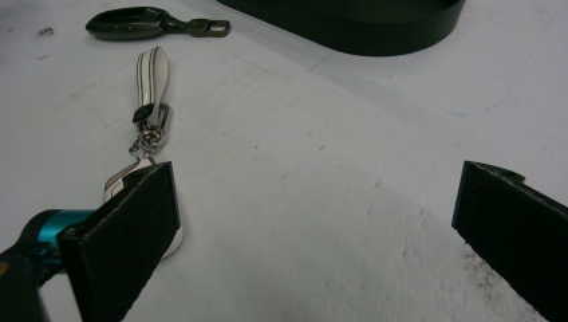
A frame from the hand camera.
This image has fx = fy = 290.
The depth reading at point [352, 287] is 14.2 cm.
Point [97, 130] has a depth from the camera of 22.5 cm.
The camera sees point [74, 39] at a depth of 31.3 cm.
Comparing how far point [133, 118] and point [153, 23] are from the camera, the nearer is point [133, 118].
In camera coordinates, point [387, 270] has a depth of 14.5 cm.
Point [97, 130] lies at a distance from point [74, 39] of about 16.2 cm.
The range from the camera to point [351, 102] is 21.4 cm.
